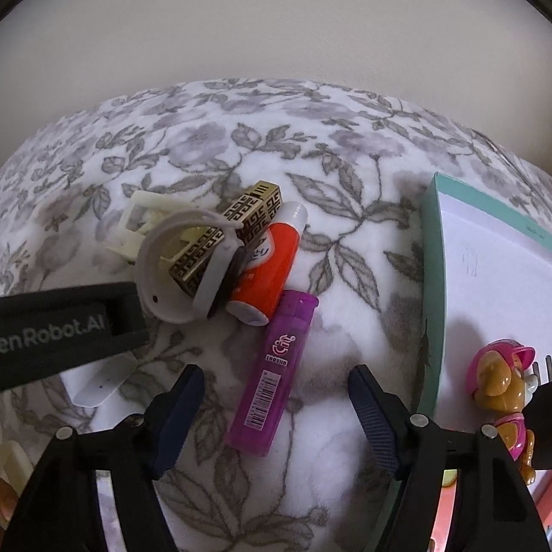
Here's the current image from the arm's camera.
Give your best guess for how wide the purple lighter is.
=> My estimate is 1.7 cm.
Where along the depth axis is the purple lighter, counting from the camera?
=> Maybe 10.7 cm.
